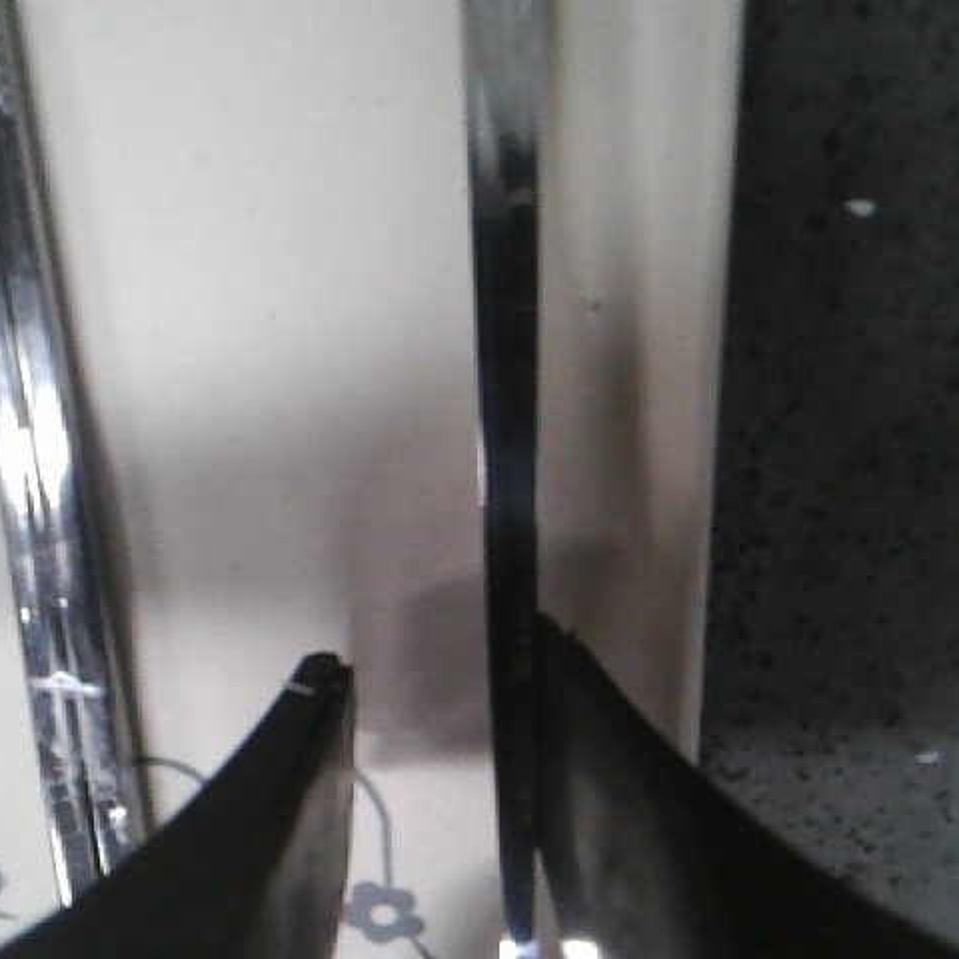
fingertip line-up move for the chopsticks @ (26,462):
Left 5 centimeters, up 3 centimeters
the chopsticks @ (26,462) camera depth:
12 centimeters
